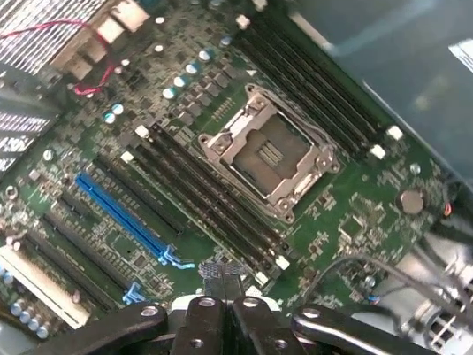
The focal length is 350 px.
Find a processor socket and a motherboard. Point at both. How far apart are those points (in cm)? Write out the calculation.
Processor socket: at (270, 151), depth ≈ 28.5 cm
Motherboard: at (228, 149), depth ≈ 27.6 cm
Difference across the image ≈ 3.5 cm
Depth difference = 28.5 − 27.6 = 0.9 cm
Straight-line distance = √(difference across the image² + depth difference²) = √(3.5² + 0.9²) = 3.6 cm
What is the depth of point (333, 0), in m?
0.23
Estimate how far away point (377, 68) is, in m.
0.25
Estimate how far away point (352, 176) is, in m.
0.29
